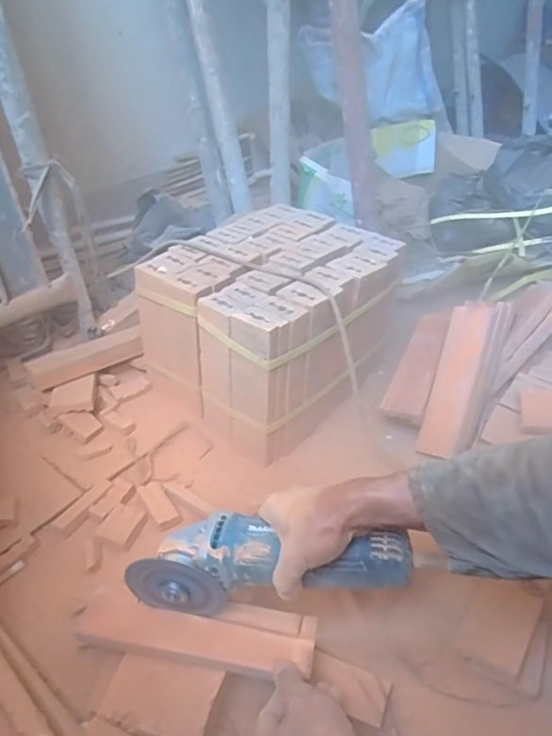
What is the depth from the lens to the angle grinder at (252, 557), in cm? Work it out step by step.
Edges: (124, 577), (408, 534)
True span parallel to the image plane ~ 27.8 cm
Span in pixels = sqrt((408 - 124)**2 + (577 - 534)**2) = 287 px
Focal length ~ 520 px
Distance from the camera = focal length * true span / span in pixels = 520 * 27.8 / 287 = 50.4 cm
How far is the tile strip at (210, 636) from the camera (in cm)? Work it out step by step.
Edges: (82, 612), (314, 651)
True span parallel to the image plane ~ 23.2 cm
Span in pixels = sqrt((314 - 82)**2 + (651 - 612)**2) = 235 px
Distance from the camera = focal length * true span / span in pixels = 520 * 23.2 / 235 = 51.3 cm
